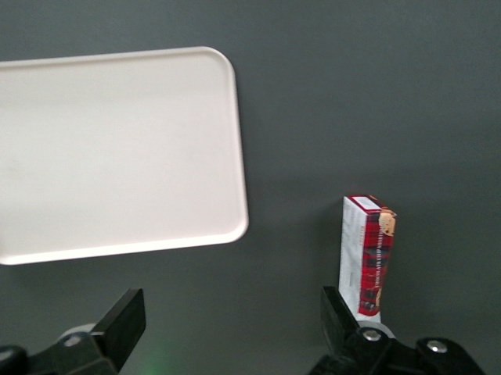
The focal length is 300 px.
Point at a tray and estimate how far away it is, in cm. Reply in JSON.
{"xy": [117, 151], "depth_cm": 41.3}
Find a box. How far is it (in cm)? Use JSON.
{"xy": [369, 254], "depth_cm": 39.7}
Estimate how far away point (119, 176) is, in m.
0.423
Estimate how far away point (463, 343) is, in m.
0.560
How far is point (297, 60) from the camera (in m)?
0.398
